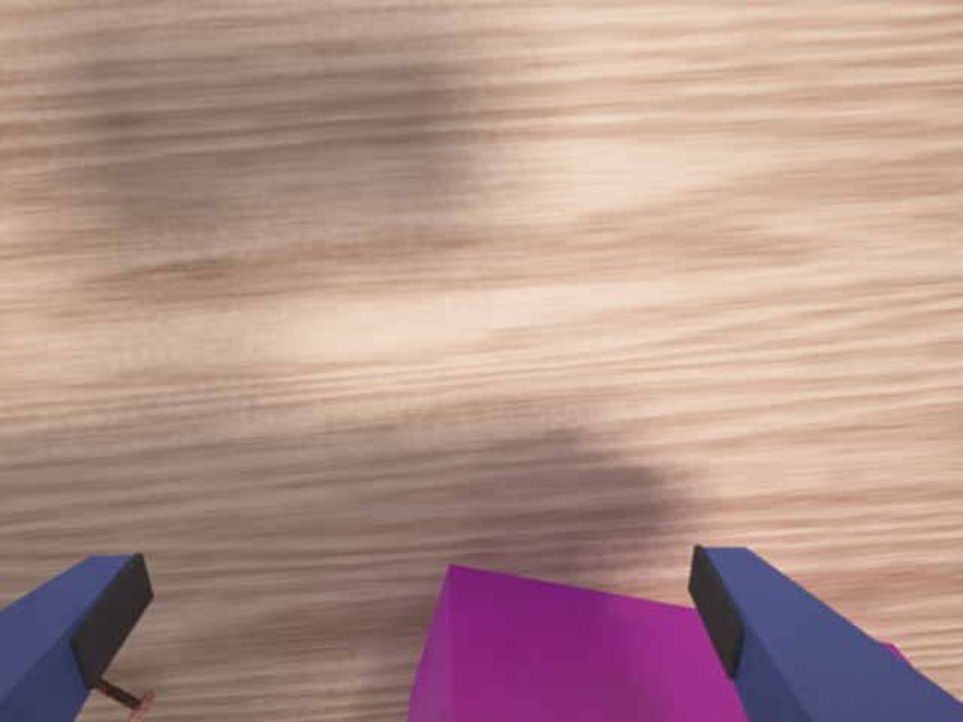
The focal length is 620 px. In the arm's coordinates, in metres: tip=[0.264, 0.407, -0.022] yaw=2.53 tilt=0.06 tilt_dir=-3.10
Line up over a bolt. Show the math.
Bolt: at (127, 700)
Spot straight below the gripper: (425, 465)
Error right in the image: about -0.077 m
Error up in the image: about -0.060 m
Image right, in the arm's axes = (cos(yaw), sin(yaw)) = (cos(2.53), sin(2.53)) = (-0.819, 0.574)
Image up, in the arm's axes = (-sin(yaw), cos(yaw)) = (-0.574, -0.819)
Move = error right * image right + error up * image up = -0.077 * (-0.819, 0.574) + (-0.060) * (-0.574, -0.819) = (0.098, 0.005) m
Target = tip + move = (0.264, 0.407) + (0.098, 0.005) = (0.362, 0.412) m
Length of the move = sqrt(0.098^2 + 0.005^2) = 0.098 m
Lined up already (within 0.02 m)? 0.098 >= 0.02, so no
